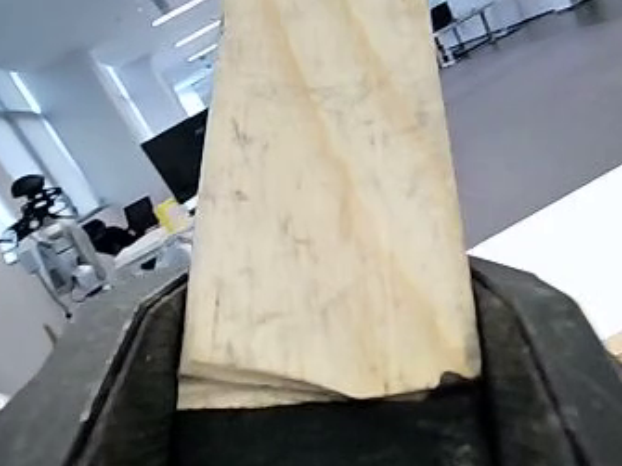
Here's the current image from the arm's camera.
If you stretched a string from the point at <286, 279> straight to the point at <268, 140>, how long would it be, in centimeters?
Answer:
2.3 centimeters
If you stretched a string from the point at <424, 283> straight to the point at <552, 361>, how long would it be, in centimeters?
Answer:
2.0 centimeters
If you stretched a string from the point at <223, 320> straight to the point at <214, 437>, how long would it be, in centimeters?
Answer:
1.5 centimeters
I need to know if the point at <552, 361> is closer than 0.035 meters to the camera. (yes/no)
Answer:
no
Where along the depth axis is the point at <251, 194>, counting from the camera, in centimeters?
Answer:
8.4 centimeters
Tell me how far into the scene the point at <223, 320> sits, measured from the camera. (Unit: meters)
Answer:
0.077 meters
